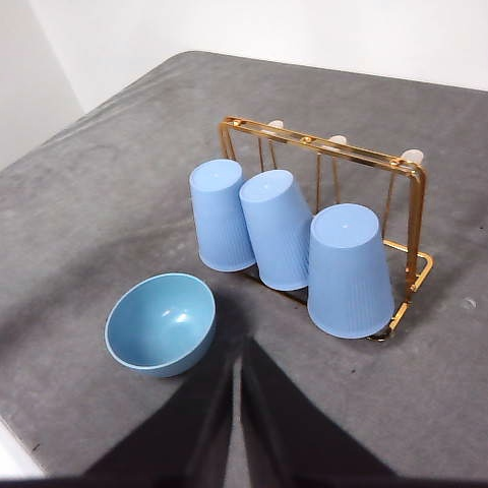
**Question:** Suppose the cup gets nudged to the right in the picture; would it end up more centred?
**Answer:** no

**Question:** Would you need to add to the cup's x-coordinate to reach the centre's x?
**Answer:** no

